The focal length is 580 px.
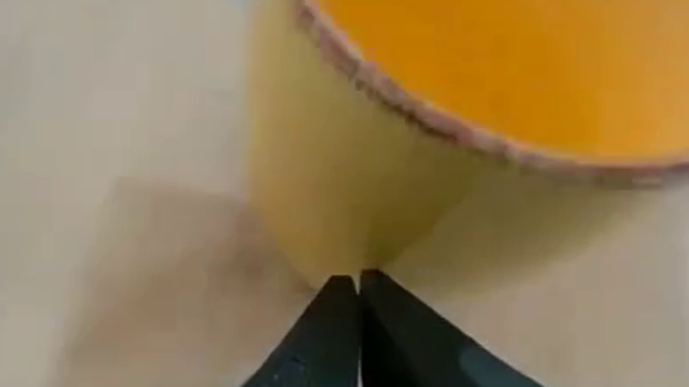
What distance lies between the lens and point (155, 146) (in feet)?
0.58

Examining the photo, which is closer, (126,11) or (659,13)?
(659,13)

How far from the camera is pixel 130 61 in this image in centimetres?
19.1

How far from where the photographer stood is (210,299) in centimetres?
16.0

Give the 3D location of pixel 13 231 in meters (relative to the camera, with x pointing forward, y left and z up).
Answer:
(0.154, 0.093, -0.011)

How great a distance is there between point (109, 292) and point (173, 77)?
0.08 metres

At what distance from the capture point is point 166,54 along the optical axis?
0.20 metres

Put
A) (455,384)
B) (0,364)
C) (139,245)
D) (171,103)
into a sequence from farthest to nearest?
(171,103)
(139,245)
(0,364)
(455,384)

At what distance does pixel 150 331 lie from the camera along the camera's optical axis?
0.15 m

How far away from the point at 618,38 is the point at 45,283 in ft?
0.49

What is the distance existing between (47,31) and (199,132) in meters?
0.07

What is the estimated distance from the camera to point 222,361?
0.501 feet

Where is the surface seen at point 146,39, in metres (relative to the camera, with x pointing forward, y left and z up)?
(0.197, 0.069, 0.053)

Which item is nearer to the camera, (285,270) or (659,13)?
(659,13)

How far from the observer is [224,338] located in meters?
0.16

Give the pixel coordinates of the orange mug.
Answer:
(503,87)

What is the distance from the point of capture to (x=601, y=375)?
180mm

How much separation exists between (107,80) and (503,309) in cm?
14.6
